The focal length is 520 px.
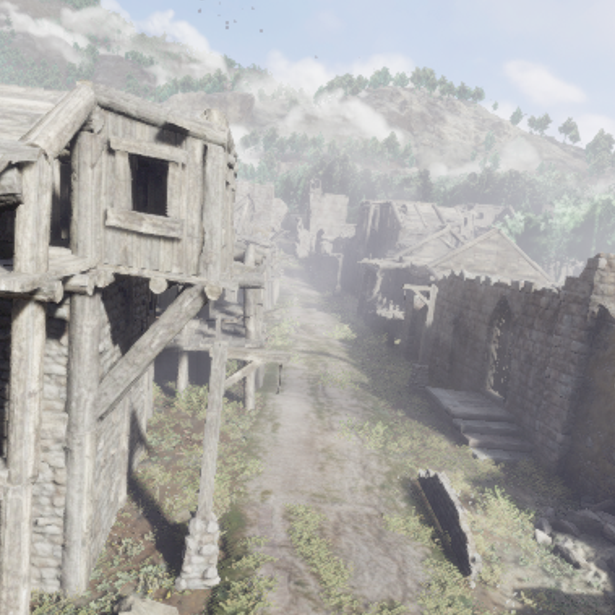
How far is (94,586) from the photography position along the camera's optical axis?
9.92m

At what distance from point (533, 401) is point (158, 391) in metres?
13.2

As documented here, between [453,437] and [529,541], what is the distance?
5857 millimetres

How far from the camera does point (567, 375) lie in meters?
16.2

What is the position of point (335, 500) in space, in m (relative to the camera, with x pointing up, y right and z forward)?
(-4.91, 0.68, 13.35)

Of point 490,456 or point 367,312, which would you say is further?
point 367,312

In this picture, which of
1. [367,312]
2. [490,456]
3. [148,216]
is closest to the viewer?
[148,216]

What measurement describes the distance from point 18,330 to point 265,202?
2193 inches

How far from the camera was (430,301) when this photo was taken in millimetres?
22860

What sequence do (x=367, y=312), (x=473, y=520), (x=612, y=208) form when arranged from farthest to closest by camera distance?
(x=612, y=208) > (x=367, y=312) > (x=473, y=520)

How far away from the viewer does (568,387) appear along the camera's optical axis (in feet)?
52.9

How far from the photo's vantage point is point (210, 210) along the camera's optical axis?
9.10 meters

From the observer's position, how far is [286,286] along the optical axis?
59693mm

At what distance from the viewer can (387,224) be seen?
56.8 meters

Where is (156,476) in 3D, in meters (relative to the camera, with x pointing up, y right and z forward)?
(-4.45, -4.01, 13.65)

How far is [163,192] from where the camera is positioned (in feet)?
43.5

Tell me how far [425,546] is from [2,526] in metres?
8.91

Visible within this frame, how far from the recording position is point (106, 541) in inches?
437

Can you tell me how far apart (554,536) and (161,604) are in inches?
375

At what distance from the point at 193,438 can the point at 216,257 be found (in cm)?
861

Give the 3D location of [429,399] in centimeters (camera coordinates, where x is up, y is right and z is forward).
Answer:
(-380, 497, 2168)

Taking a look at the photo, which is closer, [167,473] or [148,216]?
[148,216]

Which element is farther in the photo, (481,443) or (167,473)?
(481,443)
